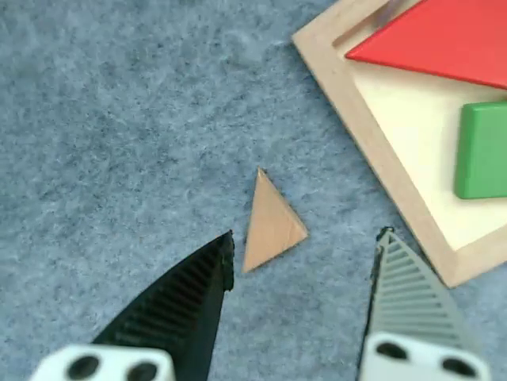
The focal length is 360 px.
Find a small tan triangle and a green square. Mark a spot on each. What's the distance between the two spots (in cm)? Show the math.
Small tan triangle: at (269, 223), depth ≈ 14.9 cm
Green square: at (483, 151), depth ≈ 13.2 cm
Offset in the image plane ≈ 8.3 cm
Depth offset = 14.9 - 13.2 = 1.7 cm
Distance = √(offset in the image plane² + depth offset²) = √(8.3² + 1.7²) = 8.5 cm
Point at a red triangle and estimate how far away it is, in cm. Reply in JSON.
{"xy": [444, 40], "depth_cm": 12.0}
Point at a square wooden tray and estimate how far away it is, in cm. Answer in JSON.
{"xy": [356, 120], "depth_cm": 13.2}
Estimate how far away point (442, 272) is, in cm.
15.3
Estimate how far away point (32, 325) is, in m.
0.185
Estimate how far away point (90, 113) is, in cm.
14.4
